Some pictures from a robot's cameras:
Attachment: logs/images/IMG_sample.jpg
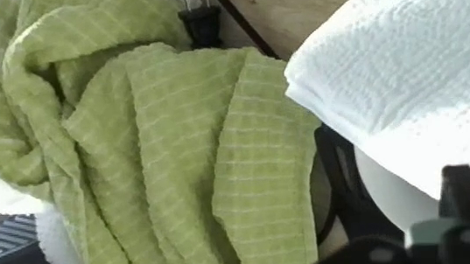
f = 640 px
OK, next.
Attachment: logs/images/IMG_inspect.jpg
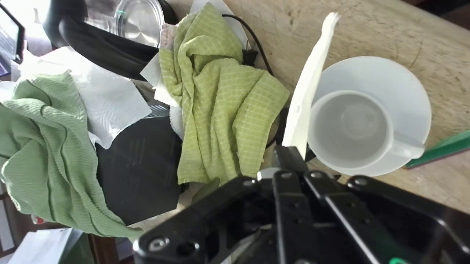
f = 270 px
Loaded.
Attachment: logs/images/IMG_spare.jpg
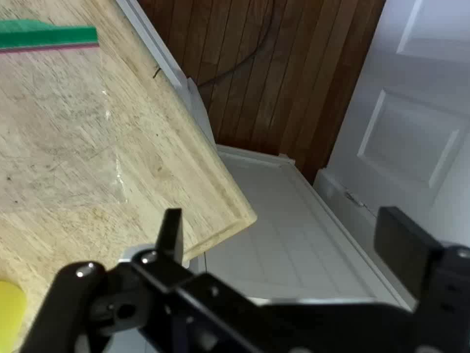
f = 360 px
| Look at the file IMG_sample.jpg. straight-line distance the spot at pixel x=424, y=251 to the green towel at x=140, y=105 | 30.1 centimeters |
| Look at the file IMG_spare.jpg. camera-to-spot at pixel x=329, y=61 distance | 125.7 centimeters |
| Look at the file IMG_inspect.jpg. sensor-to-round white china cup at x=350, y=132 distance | 39.1 centimeters |
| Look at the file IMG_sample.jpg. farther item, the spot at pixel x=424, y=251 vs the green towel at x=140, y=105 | the green towel at x=140, y=105 |
